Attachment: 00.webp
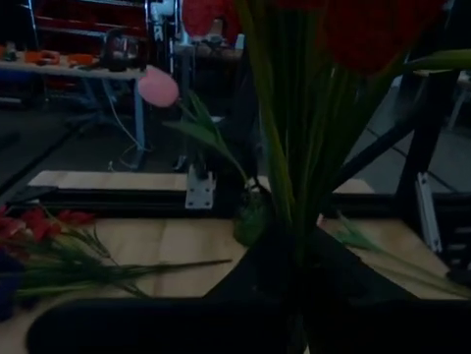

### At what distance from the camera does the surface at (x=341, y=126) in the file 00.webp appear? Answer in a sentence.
The distance from the camera to the surface at (x=341, y=126) in the file 00.webp is 83 mm.

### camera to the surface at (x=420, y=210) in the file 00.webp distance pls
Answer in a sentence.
The surface at (x=420, y=210) in the file 00.webp sits 584 mm from the camera.

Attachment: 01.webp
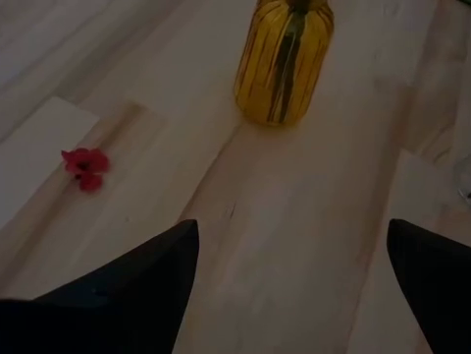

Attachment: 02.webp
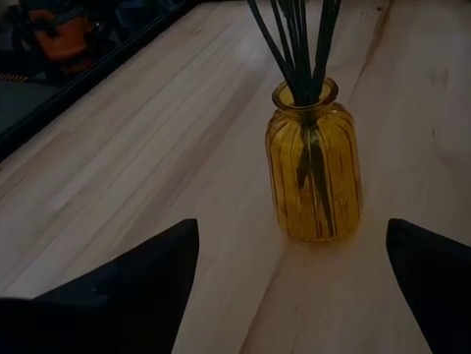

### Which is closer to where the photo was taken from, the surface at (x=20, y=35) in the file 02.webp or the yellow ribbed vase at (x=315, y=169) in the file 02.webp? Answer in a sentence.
Of the surface at (x=20, y=35) in the file 02.webp and the yellow ribbed vase at (x=315, y=169) in the file 02.webp, nearest the camera position is the yellow ribbed vase at (x=315, y=169) in the file 02.webp.

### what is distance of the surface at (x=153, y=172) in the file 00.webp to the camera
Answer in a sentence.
The camera is separated from the surface at (x=153, y=172) in the file 00.webp by 2774 mm.

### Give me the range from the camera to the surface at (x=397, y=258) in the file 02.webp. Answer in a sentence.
The surface at (x=397, y=258) in the file 02.webp sits 94 mm from the camera.

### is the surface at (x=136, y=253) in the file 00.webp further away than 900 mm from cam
no

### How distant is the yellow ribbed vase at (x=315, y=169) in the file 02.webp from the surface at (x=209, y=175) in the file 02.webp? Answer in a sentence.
In the real scene, the surface at (x=209, y=175) in the file 02.webp and the yellow ribbed vase at (x=315, y=169) in the file 02.webp are separated by 143 mm, point to point.

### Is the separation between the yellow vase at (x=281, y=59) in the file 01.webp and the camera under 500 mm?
yes

